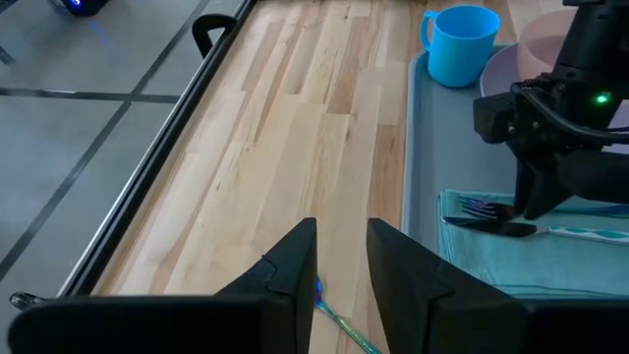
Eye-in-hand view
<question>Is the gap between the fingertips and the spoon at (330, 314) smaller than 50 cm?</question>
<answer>yes</answer>
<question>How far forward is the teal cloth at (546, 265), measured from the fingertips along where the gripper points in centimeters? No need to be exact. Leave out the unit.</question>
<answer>18</answer>
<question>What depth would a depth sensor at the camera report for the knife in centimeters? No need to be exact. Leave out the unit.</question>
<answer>35</answer>
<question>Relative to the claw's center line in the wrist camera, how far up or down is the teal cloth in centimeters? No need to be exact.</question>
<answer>14 down</answer>
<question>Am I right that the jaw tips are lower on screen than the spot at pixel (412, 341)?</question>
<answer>no</answer>
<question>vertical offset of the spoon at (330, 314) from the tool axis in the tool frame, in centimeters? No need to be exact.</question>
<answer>19 down</answer>
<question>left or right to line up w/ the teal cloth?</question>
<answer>right</answer>
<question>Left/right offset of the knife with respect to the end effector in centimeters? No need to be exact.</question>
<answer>21 right</answer>
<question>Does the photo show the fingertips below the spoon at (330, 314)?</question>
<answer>no</answer>
